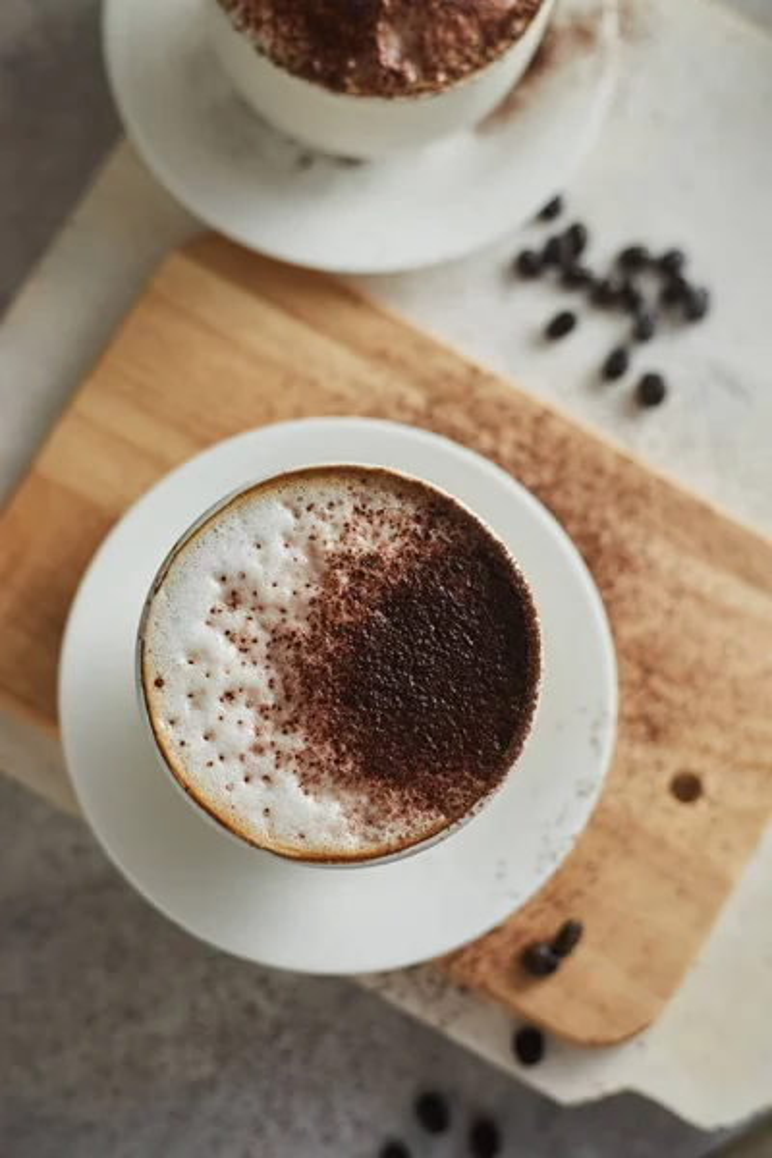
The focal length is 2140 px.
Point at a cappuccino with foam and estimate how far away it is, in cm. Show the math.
Pixel: (340, 662)
Edge pixels: (143, 697), (537, 632)
Apparent span = sqrt((537 - 143)^2 + (697 - 632)^2) = 399 px
True span: about 9.6 cm
Depth = focal length * true span / apparent span = 2140 * 9.6 / 399 = 51.5 cm
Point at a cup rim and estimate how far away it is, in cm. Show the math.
Pixel: (201, 801)
Edge pixels: (232, 493), (413, 855)
Apparent span = sqrt((413 - 232)^2 + (855 - 493)^2) = 405 px
True span: about 9.5 cm
Depth = focal length * true span / apparent span = 2140 * 9.5 / 405 = 50.2 cm
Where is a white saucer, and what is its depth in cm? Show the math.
Pixel: (311, 894)
Edge pixels: (60, 716), (608, 747)
Apparent span = sqrt((608 - 60)^2 + (747 - 716)^2) = 549 px
True span: about 14.0 cm
Depth = focal length * true span / apparent span = 2140 * 14.0 / 549 = 54.6 cm
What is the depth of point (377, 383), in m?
0.590
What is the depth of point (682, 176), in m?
0.640
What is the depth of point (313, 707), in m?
0.514
